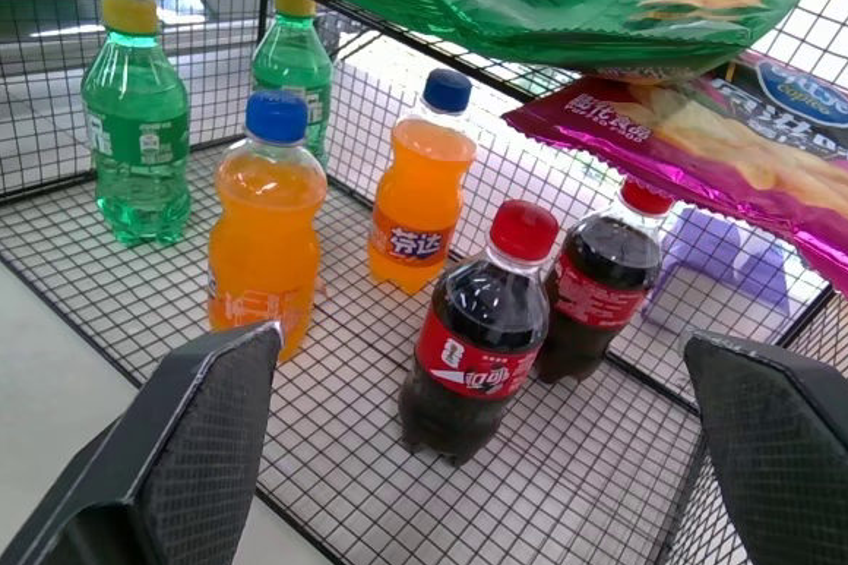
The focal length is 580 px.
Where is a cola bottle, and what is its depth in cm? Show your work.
Position in the image: (484, 328)
Edges: (429, 312), (537, 349)
Apparent size = √((537 - 429)² + (349 - 312)²) = 114 px
True size ≈ 5.6 cm
Distance from the camera = focal length · true size / apparent size = 580 · 5.6 / 114 = 28.5 cm
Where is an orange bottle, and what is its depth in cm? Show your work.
Position in the image: (420, 201)
Edges: (386, 171), (461, 190)
Apparent size = √((461 - 386)² + (190 - 171)²) = 77 px
True size ≈ 5.2 cm
Distance from the camera = focal length · true size / apparent size = 580 · 5.2 / 77 = 39.2 cm
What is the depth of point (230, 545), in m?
0.078
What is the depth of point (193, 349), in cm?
7.6
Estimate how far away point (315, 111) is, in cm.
45.2
